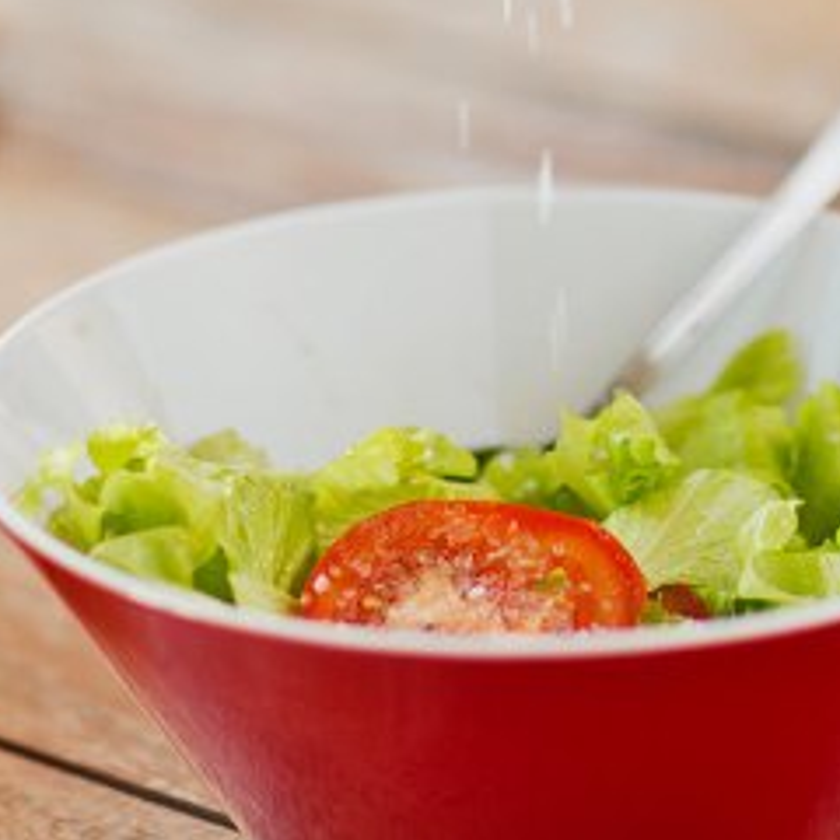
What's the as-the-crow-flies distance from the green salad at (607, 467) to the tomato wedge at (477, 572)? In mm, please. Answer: 61 mm
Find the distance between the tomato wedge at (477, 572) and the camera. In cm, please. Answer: 77.1 cm
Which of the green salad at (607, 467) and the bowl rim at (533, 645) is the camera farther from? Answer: the green salad
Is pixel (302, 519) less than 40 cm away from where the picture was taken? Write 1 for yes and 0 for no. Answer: 0
